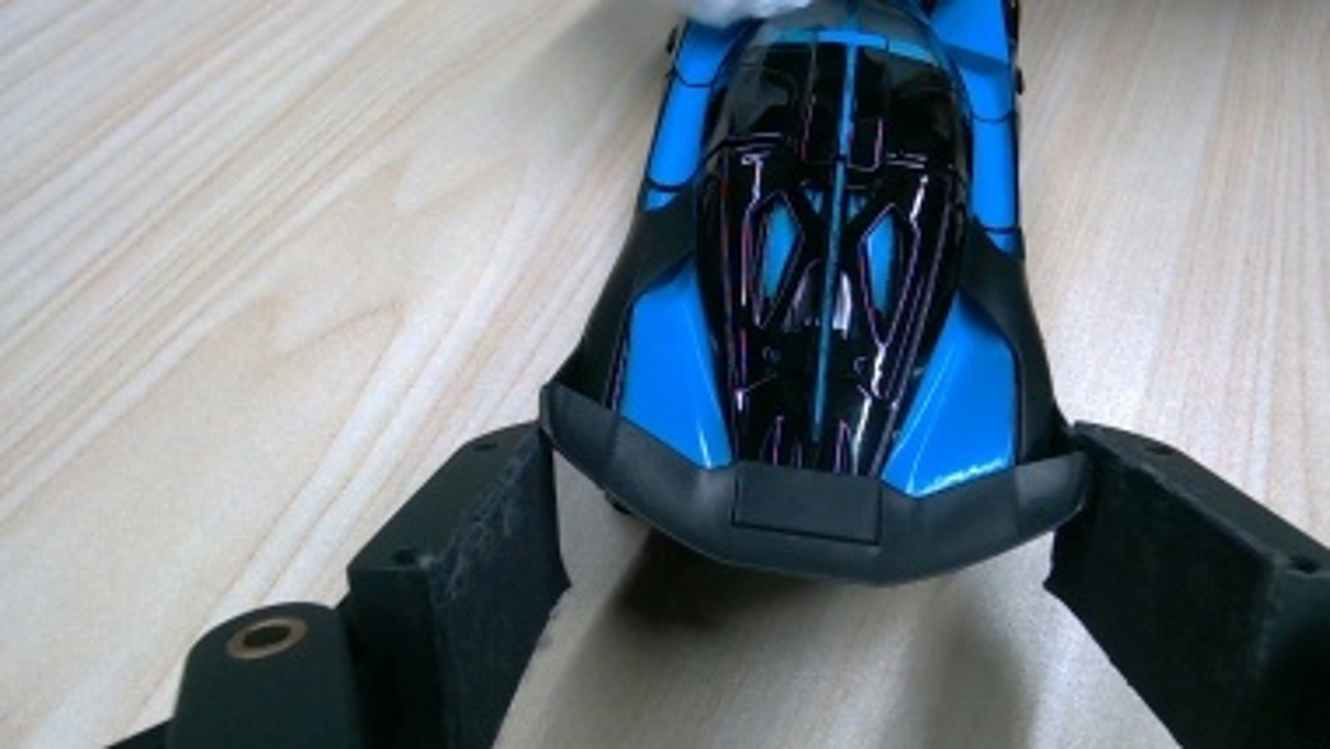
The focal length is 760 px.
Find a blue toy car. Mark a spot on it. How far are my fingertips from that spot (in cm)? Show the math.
Where the fingertips would meet: pixel (806, 470), depth: about 11.4 cm
Blue toy car: pixel (796, 400), depth: about 8.2 cm
Ahead = object depth - fingertip depth = 8.2 - 11.4 = -3.2 cm
Right of the fingertips: about -0.4 cm
Down from the fingertips: about -1.0 cm
Total distance = sqrt(ahead^2 + right^2 + down^2) = sqrt((-3.2)^2 + (-0.4)^2 + (-1.0)^2) = 3.4 cm
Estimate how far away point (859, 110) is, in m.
0.094
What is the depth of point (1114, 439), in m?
0.086
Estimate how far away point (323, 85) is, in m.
0.168
